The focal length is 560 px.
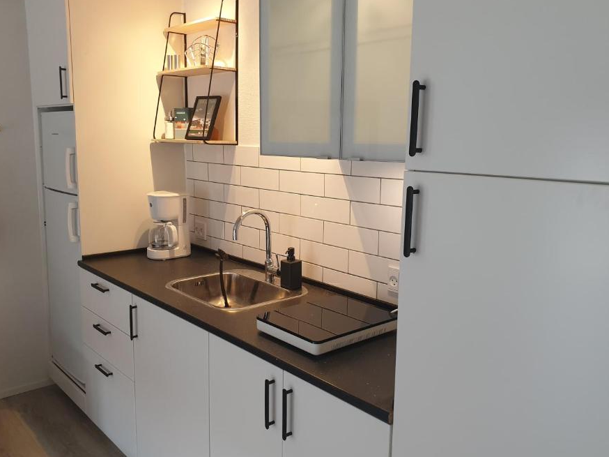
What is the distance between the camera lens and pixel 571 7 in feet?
3.00

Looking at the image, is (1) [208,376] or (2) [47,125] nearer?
(1) [208,376]

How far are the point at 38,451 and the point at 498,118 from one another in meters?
2.71

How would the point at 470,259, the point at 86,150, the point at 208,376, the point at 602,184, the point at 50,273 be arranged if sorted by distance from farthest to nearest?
the point at 50,273, the point at 86,150, the point at 208,376, the point at 470,259, the point at 602,184

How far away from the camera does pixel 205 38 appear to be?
2.70 metres

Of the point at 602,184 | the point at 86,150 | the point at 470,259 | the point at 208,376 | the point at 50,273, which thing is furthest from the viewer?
the point at 50,273

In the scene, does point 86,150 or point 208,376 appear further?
point 86,150

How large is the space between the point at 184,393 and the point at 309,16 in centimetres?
139

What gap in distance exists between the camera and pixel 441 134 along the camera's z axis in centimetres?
111

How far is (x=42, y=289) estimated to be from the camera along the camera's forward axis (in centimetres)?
332

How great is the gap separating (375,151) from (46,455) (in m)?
2.25

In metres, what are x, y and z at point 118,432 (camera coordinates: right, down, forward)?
(-0.87, 0.95, 2.59)

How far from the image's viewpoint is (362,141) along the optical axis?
165 centimetres

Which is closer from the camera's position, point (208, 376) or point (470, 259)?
point (470, 259)

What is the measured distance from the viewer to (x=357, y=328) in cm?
169

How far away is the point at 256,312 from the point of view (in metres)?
2.00

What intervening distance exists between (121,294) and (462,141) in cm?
178

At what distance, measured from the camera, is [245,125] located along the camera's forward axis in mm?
2586

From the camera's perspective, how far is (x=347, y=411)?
1391mm

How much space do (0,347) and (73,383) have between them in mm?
556

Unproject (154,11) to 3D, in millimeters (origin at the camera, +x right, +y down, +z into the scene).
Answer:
(-761, -1098, 2820)

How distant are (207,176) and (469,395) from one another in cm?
208

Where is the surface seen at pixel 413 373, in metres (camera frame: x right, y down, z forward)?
(0.24, 0.32, 1.22)
